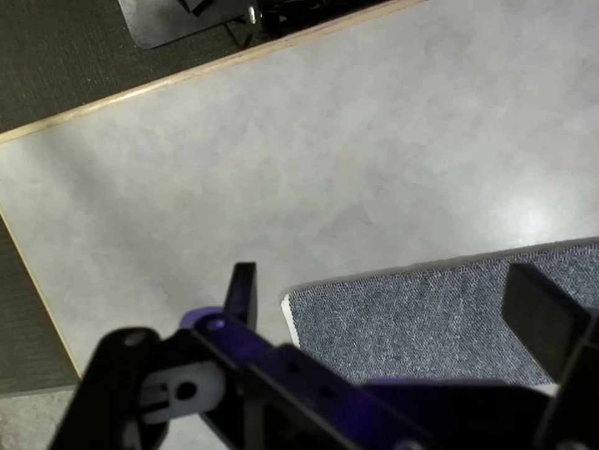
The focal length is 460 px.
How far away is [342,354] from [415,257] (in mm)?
163

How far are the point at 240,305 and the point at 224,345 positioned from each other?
0.021m

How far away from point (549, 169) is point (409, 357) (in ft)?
0.917

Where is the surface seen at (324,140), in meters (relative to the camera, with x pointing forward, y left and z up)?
(0.533, -0.029, 0.098)

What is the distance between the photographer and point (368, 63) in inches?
19.53

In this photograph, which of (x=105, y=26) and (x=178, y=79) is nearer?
(x=178, y=79)

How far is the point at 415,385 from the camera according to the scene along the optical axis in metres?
0.096

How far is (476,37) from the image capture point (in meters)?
0.470

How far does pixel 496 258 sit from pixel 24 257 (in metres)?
0.650

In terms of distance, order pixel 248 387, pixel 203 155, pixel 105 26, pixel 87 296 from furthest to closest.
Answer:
pixel 105 26
pixel 87 296
pixel 203 155
pixel 248 387

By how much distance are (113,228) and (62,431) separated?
0.587 meters

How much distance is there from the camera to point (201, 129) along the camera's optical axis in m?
0.556

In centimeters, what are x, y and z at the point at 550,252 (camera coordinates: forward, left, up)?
(51.2, -28.0, -3.1)

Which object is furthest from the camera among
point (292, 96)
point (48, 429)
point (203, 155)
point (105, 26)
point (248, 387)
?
point (48, 429)

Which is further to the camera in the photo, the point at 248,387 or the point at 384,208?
the point at 384,208

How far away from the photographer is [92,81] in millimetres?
1386

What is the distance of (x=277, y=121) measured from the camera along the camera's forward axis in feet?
1.757

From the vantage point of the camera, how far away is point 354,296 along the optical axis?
1.889 feet

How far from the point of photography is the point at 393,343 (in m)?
0.585

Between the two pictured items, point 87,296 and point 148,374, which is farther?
point 87,296

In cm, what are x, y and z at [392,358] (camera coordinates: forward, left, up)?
(59.2, -12.1, -17.3)

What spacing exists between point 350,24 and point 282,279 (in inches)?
12.46

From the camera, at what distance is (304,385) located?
0.282 feet
